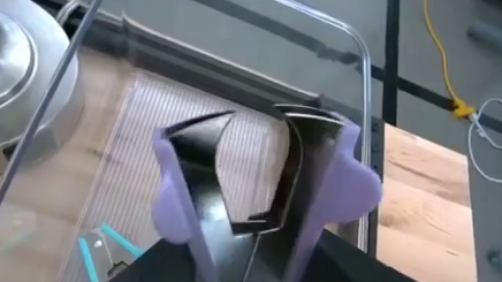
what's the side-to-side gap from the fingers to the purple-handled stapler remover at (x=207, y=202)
1.1 centimetres left

